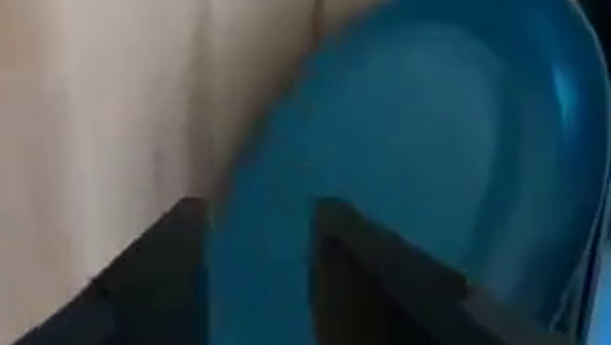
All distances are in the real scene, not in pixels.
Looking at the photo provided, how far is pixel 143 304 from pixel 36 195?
119 mm

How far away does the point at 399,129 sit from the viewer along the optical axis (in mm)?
248

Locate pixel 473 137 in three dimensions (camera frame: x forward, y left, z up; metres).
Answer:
(0.273, -0.063, 0.014)

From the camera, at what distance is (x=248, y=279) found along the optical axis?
222 mm

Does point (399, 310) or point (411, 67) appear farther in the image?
point (411, 67)

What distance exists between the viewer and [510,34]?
25.4 centimetres

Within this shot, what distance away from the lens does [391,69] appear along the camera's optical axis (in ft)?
0.775

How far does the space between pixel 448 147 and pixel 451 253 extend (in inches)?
1.84

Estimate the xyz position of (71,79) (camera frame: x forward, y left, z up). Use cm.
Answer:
(16.8, 6.1, 2.4)

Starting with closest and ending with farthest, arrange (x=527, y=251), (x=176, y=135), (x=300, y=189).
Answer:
(x=176, y=135), (x=300, y=189), (x=527, y=251)

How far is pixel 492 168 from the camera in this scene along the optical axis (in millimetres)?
285

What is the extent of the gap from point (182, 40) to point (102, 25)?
0.083ft

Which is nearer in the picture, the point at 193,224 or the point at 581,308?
the point at 193,224

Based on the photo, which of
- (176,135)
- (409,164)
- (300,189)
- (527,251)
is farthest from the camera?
(527,251)

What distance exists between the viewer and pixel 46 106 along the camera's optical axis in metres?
0.166

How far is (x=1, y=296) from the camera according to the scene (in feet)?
0.570

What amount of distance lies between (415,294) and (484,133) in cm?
20.9

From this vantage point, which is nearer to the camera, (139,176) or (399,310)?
(399,310)

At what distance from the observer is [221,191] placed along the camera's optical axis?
21.0 cm

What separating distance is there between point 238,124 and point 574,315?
0.713 feet

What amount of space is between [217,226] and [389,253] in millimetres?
129

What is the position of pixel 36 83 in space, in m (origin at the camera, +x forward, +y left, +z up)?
(0.163, 0.069, 0.022)

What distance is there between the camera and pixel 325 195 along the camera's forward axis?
0.236m
